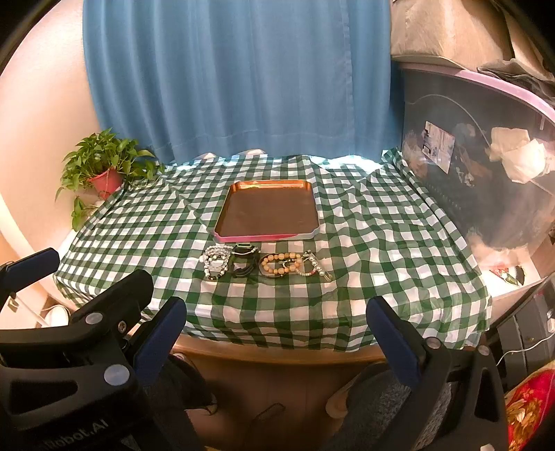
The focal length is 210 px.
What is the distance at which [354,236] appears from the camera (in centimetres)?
47.4

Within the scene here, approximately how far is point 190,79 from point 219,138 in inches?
11.02

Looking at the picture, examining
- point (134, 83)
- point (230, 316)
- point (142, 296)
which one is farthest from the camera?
point (134, 83)

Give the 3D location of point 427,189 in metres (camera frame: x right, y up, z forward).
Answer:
(0.477, 0.146, 0.541)

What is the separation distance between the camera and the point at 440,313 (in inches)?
12.23

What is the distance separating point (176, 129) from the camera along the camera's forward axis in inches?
27.67

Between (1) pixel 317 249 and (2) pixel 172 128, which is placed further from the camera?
(2) pixel 172 128

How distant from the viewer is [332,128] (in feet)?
2.163

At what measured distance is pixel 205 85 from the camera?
60.2cm

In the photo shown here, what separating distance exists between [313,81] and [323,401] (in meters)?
1.124

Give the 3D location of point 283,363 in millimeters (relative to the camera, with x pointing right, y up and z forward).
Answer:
(29, -504, 734)

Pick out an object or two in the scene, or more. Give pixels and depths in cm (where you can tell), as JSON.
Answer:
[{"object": "white-and-black bead bracelet", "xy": [215, 261]}, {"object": "dark storage bin", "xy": [479, 167]}, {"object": "copper tray", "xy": [236, 188], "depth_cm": 65.7}, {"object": "potted plant", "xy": [104, 167], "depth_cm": 61.5}, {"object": "black band", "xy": [244, 263]}, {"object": "pale bead strand", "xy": [314, 265]}]

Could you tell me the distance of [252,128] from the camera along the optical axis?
761 millimetres

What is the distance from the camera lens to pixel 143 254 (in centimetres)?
47.4

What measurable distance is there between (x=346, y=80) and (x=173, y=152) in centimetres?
71.5

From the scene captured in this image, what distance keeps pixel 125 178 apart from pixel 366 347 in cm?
103.0

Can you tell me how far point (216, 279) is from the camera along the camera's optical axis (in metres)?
0.414

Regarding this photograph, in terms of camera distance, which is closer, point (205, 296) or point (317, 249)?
point (205, 296)
